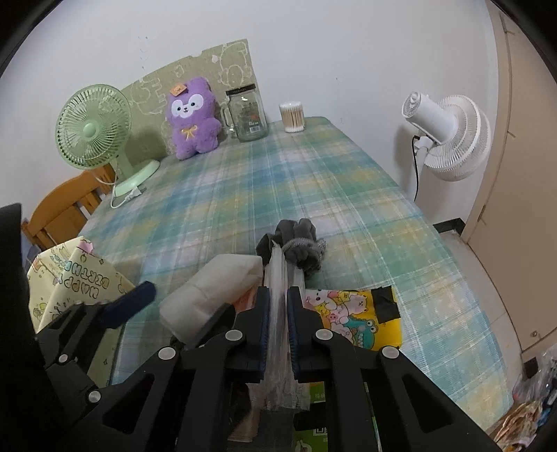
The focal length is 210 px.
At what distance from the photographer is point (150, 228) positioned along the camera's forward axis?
0.999ft

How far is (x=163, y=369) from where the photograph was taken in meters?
0.055

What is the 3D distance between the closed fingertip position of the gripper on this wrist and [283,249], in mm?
47

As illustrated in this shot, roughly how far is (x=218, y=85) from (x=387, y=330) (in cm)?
63.0

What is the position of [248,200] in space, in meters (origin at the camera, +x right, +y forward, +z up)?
(-0.040, 0.294, 0.054)

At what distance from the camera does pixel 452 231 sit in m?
0.984

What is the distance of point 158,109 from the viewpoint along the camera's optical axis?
1.536 ft

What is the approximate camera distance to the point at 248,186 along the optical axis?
0.322m

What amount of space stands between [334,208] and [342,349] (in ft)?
0.659

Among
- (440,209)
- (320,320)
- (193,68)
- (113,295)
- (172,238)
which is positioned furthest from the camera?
(440,209)

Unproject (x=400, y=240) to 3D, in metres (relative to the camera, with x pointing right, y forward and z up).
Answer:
(0.128, 0.195, -0.001)

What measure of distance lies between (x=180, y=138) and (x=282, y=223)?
16.90 inches

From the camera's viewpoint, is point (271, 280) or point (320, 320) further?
point (271, 280)

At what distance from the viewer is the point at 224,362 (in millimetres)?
62

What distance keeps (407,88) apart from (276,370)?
0.789 metres

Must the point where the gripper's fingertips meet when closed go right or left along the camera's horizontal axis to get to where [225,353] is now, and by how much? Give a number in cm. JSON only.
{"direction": "left", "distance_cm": 1.9}

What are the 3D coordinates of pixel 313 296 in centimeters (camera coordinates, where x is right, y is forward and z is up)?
(2.7, 15.2, -4.1)

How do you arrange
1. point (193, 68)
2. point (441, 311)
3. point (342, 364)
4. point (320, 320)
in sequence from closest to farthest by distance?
point (342, 364)
point (320, 320)
point (441, 311)
point (193, 68)

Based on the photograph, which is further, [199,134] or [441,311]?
[199,134]

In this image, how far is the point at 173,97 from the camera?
1.374 ft

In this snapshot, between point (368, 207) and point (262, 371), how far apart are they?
0.223 metres

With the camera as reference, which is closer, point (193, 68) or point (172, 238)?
point (172, 238)

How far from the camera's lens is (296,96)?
500 mm

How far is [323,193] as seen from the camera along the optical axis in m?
0.271

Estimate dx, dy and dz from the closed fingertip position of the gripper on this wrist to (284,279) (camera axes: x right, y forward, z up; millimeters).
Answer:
(4, 18, 9)

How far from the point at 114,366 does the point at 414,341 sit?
0.286 metres

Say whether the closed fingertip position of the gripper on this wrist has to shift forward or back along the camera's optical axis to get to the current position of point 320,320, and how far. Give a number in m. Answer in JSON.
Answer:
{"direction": "back", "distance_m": 0.039}
